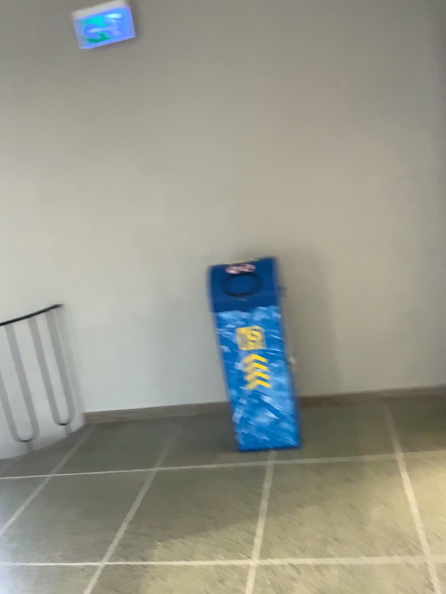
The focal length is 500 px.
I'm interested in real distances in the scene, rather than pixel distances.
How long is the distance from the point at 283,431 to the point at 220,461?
396mm

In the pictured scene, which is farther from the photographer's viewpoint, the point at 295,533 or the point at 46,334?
the point at 46,334

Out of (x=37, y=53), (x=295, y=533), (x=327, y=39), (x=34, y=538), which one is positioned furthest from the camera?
(x=37, y=53)

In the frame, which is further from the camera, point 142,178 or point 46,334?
point 46,334

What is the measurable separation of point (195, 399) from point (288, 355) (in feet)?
2.44

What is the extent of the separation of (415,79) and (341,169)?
61cm

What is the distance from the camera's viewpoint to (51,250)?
3.44 meters

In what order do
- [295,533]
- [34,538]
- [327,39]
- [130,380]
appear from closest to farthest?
[295,533] → [34,538] → [327,39] → [130,380]

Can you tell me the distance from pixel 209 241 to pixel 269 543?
71.1 inches

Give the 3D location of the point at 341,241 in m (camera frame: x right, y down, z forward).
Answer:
(0.72, -0.33, 3.03)

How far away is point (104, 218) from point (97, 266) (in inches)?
13.4

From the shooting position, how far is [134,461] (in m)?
2.98

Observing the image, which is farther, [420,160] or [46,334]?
[46,334]

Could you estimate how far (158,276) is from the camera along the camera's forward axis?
333 centimetres

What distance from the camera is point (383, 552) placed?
6.41 ft

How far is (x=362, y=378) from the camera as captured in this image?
10.6 ft

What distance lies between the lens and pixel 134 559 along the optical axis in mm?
2152

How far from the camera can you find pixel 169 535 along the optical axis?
2.26m

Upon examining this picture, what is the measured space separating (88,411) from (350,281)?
213 centimetres

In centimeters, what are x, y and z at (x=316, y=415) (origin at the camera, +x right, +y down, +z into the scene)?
(59, 77, 316)

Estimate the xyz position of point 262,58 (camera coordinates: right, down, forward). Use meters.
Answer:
(0.22, -1.38, 2.87)

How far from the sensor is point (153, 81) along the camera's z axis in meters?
3.03

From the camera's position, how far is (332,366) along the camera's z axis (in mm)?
3240
